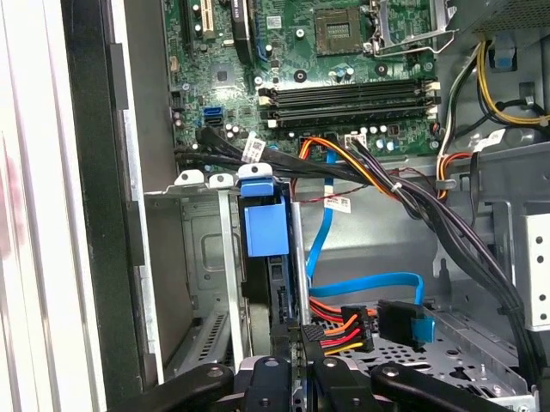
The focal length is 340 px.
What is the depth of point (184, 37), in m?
0.307
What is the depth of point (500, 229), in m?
0.303
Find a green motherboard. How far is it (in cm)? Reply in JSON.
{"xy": [308, 49], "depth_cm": 31.3}
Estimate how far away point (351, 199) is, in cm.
33.7
